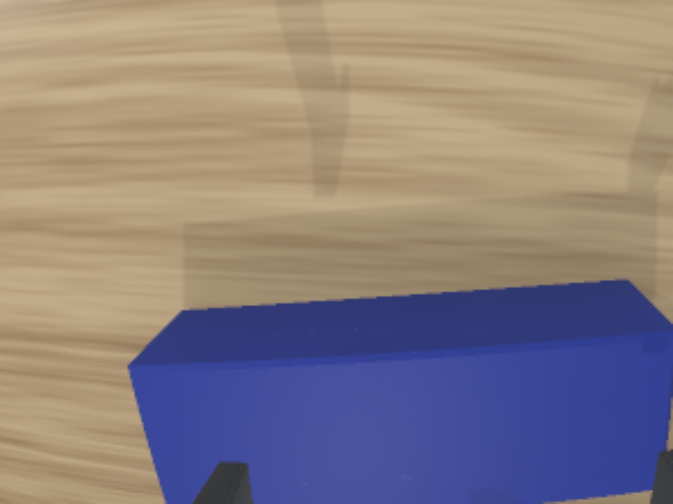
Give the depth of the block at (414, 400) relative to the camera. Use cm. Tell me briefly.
From the viewpoint of this photo, the block at (414, 400) is 15.4 centimetres away.
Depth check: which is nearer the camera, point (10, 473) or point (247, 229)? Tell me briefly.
Of point (10, 473) and point (247, 229), the shallower in depth is point (247, 229).
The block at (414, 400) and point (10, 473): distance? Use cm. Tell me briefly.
A straight line from the block at (414, 400) to point (10, 473) would be 18.5 centimetres long.
